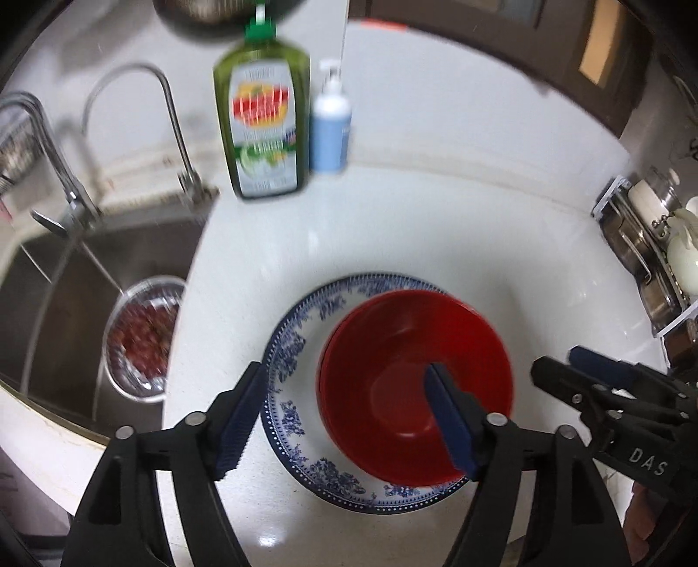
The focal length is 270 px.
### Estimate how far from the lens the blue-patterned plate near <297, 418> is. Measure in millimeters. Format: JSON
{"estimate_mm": 192}

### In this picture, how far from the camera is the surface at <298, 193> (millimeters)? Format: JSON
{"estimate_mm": 363}

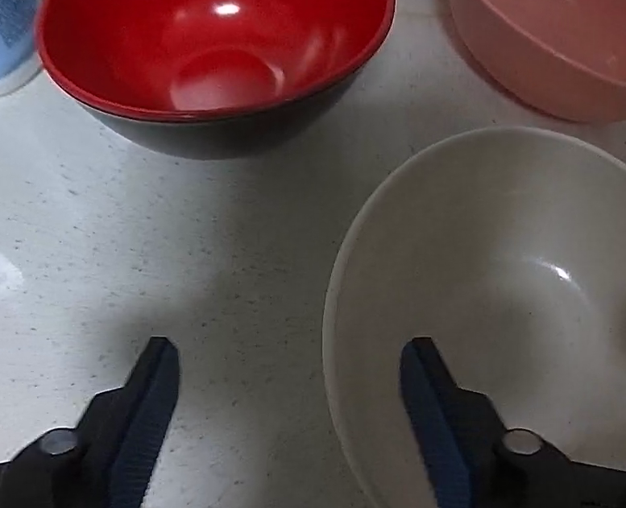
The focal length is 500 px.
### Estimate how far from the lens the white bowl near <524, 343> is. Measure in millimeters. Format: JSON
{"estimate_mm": 166}

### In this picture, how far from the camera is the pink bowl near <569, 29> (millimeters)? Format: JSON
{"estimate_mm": 221}

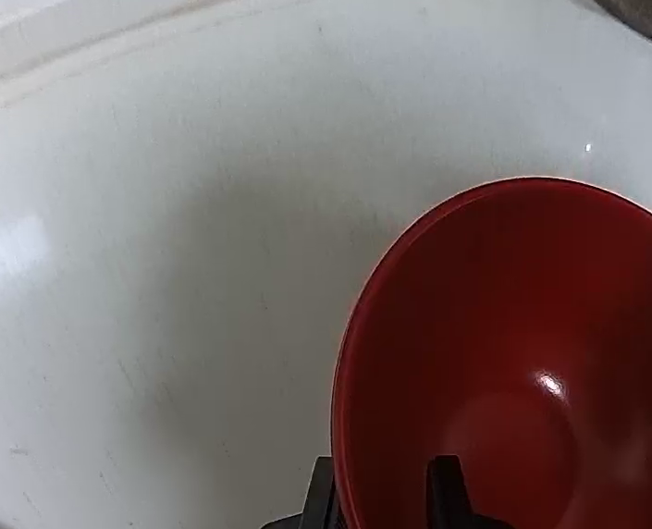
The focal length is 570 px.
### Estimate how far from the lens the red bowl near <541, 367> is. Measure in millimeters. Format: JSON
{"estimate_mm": 157}

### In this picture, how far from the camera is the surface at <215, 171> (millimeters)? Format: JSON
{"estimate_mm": 300}

